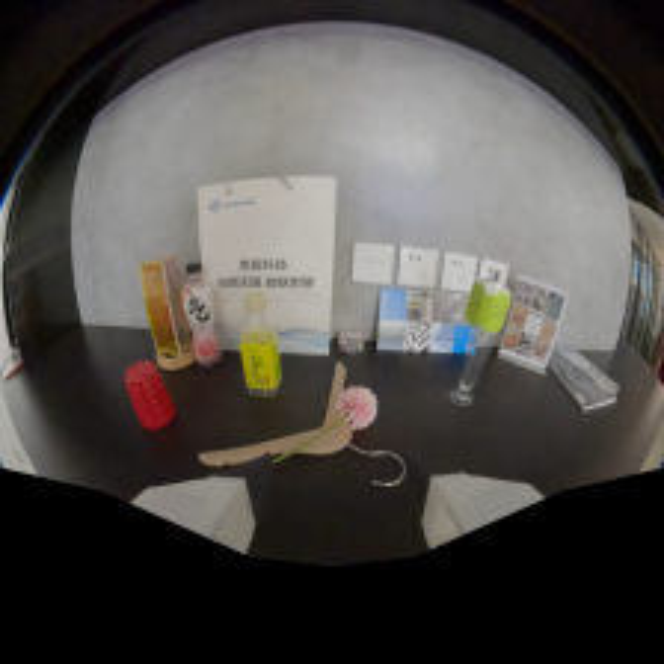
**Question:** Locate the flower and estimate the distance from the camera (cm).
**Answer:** (357, 404), 35.4 cm

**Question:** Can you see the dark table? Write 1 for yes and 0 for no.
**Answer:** 1

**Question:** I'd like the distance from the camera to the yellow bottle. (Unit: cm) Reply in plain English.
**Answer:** 36.8 cm.

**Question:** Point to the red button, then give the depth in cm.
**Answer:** I can't tell, because I don't see any red button.

